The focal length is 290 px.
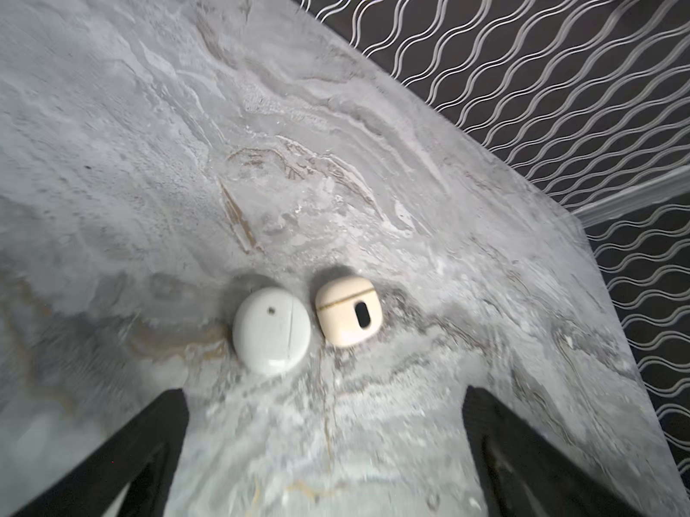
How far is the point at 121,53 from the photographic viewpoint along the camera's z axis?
186 millimetres

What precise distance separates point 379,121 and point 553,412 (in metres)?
0.394

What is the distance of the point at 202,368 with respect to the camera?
163 millimetres

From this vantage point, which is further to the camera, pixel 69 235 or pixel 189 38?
pixel 189 38

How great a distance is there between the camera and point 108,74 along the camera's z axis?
0.579 ft

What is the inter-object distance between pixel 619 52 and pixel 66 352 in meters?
0.710

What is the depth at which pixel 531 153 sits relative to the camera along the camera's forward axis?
24.12 inches

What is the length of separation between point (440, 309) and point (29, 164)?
0.328 meters

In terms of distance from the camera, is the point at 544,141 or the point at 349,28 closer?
the point at 349,28

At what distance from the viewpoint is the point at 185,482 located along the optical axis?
5.69 inches

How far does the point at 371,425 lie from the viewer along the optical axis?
0.219 meters

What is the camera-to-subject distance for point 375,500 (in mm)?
203

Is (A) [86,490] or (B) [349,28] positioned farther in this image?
(B) [349,28]

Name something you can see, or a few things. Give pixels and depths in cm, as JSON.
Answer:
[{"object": "closed white case", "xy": [271, 330], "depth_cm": 17.2}]

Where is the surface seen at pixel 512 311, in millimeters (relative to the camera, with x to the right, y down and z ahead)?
(219, 64, 399)

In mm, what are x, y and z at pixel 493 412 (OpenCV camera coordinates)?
(42, 41, 89)

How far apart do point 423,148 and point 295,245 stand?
267 millimetres

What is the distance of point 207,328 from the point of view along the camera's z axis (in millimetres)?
170
